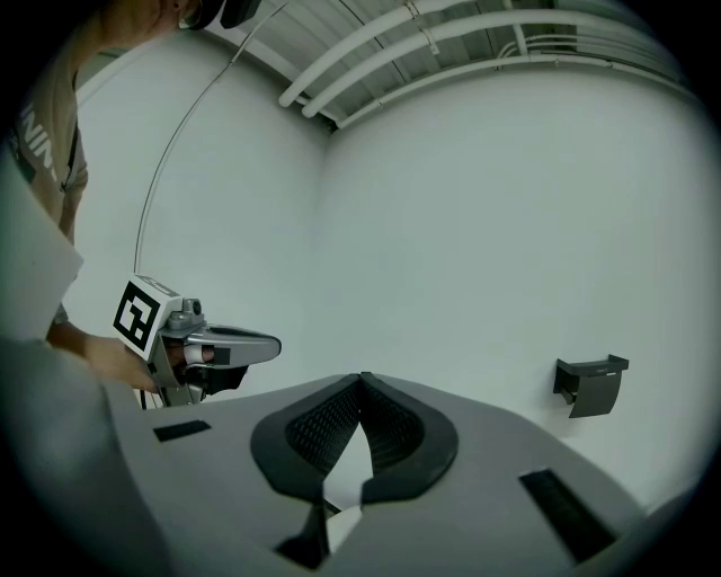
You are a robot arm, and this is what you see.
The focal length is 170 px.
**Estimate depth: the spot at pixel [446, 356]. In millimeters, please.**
467 mm

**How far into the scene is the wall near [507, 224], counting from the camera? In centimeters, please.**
40.5 cm

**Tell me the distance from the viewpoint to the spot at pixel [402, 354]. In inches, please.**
21.7 in

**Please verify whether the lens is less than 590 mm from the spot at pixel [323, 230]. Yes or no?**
no

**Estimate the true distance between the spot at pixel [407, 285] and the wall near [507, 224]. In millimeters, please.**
379 mm

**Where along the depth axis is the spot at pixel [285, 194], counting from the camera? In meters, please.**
0.750 m

